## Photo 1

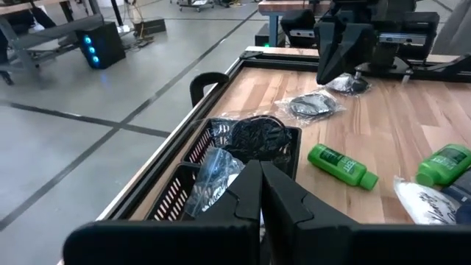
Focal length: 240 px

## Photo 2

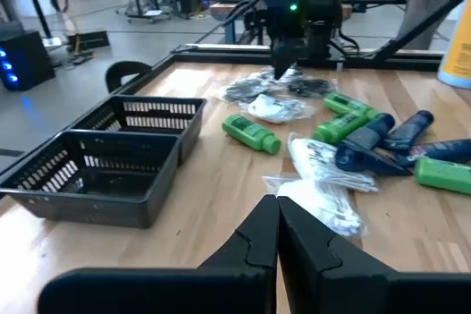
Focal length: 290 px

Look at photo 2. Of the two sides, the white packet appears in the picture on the right.
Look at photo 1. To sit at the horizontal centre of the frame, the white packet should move left.
